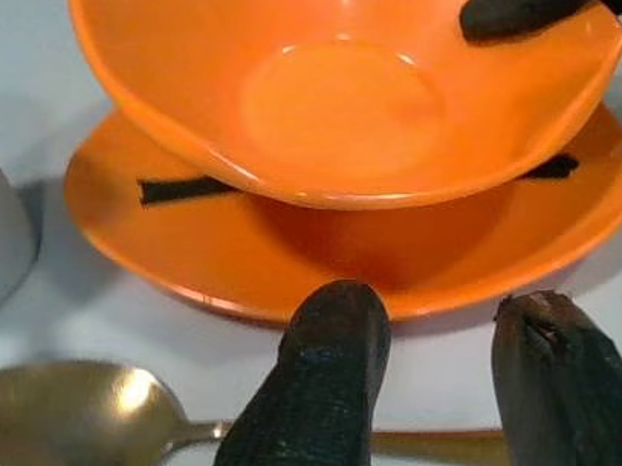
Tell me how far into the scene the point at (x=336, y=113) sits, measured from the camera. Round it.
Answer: 27 cm or so.
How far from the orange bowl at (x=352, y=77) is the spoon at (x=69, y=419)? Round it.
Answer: roughly 18 cm
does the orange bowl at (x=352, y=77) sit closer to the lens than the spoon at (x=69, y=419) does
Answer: no
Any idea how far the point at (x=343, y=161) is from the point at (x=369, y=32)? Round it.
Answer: Estimated: 8 cm.
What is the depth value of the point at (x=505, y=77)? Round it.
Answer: Its depth is about 26 cm.
